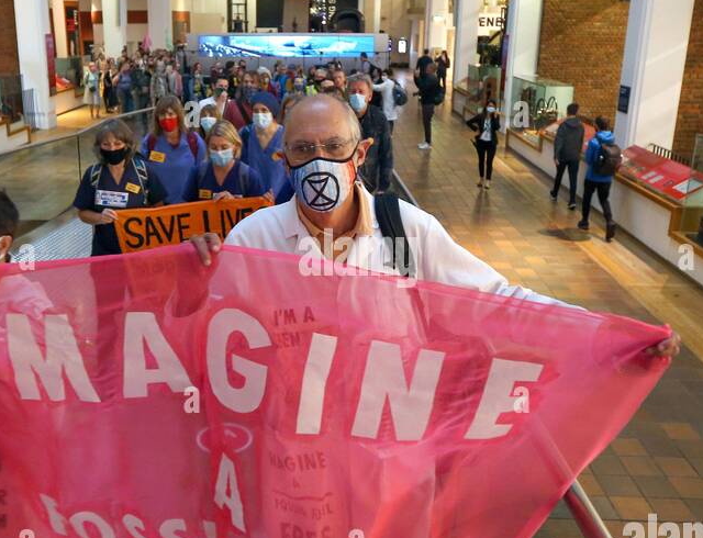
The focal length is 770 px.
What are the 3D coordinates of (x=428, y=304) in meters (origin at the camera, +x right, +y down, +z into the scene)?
(0.22, 0.10, 2.16)

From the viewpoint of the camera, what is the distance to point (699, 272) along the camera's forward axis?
873 cm

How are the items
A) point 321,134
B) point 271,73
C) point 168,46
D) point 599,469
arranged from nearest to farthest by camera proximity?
1. point 321,134
2. point 599,469
3. point 271,73
4. point 168,46

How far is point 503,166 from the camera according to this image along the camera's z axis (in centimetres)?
1569

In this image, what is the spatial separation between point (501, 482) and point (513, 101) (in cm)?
1714

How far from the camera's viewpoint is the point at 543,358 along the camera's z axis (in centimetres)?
211

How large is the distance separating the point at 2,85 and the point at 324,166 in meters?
17.2

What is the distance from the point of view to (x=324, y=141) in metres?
2.51

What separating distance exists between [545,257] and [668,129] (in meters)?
3.23

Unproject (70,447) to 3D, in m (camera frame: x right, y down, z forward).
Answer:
(-0.84, 0.54, 2.30)

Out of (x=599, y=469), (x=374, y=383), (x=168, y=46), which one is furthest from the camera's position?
(x=168, y=46)

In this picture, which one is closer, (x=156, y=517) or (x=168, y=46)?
(x=156, y=517)

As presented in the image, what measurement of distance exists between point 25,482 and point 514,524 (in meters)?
1.45

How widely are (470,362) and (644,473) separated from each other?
3.22 metres

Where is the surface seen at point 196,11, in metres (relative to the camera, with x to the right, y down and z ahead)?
(-8.19, -13.49, 41.42)

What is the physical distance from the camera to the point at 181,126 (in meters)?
5.59

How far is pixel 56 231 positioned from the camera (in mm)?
8798

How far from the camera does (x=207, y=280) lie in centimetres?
225

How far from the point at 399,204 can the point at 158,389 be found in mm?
987

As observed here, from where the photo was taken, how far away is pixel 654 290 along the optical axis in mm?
8479

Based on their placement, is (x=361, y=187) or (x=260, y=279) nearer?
(x=260, y=279)

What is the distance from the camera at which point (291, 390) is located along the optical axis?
82.7 inches

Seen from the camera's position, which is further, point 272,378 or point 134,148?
point 134,148
